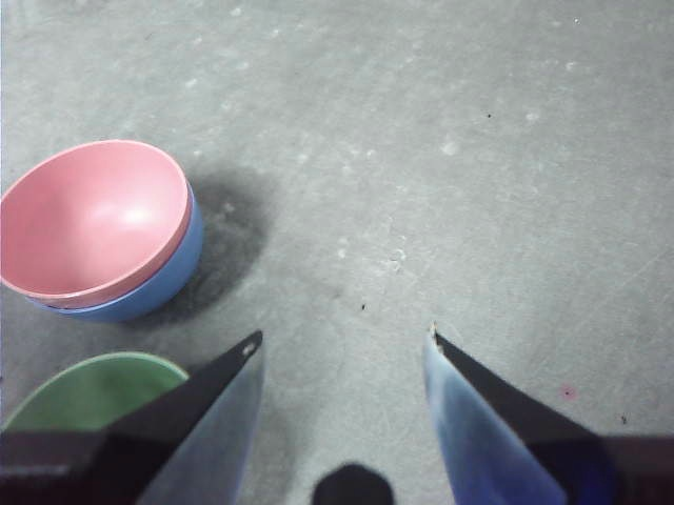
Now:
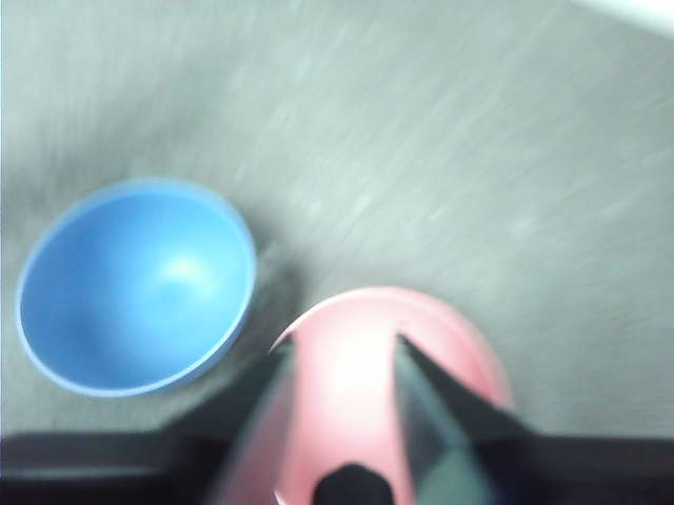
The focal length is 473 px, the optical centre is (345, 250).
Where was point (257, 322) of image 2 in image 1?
[215, 266]
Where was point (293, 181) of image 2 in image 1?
[239, 152]
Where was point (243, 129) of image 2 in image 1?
[196, 120]
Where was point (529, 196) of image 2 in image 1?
[447, 124]
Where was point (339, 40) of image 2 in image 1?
[273, 34]
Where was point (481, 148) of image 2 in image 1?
[403, 94]
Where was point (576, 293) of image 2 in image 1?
[494, 194]
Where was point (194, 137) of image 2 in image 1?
[155, 134]
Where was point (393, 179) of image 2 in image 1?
[325, 134]
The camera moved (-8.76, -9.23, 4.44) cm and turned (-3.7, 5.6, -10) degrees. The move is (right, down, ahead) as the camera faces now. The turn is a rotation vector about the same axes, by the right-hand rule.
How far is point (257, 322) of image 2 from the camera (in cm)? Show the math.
Match in image 1: (215, 266)
Lens distortion: small
With the camera's turn undone = (215, 266) rotated by (3.7, -5.6, 10) degrees = (166, 208)
Disparity in y = 208 − 322 = -114 px
Pixels from centre = 208 − 250 = -42 px
Depth = (focal length × move down − pixels from centre × move ahead) / disparity = (473 × (-9.23) − (-42) × 4.44) / (-114) = (-4365.79 − (-186.48)) / (-114) = -4179.31 / (-114) = 36.7 cm
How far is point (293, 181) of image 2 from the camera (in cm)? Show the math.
Match in image 1: (239, 152)
Lens distortion: small
With the camera's turn undone = (239, 152) rotated by (3.7, -5.6, 10) degrees = (210, 95)
Disparity in y = 95 − 181 = -86 px
Pixels from centre = 95 − 250 = -155 px
Depth = (focal length × move down − pixels from centre × move ahead) / disparity = (473 × (-9.23) − (-155) × 4.44) / (-86) = (-4365.79 − (-688.2)) / (-86) = -3677.59 / (-86) = 42.8 cm
